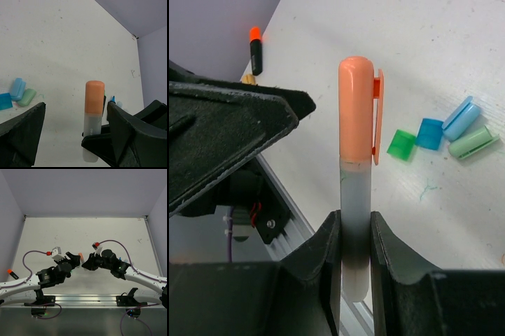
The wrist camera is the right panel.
Prompt: The light blue cap at <461, 117> and the marker at <354, 203>: distance?
Response: 7.4 inches

Prompt: The mint cap at <473, 142> farther than the spot at pixel <293, 269> by?
Response: 6.7 inches

Prompt: Looking at this photo, what's the depth of the green cap at <401, 144>?
Response: 12.0 inches

Prompt: Say the depth of the spot at pixel <239, 191>.
Response: 17.0 inches

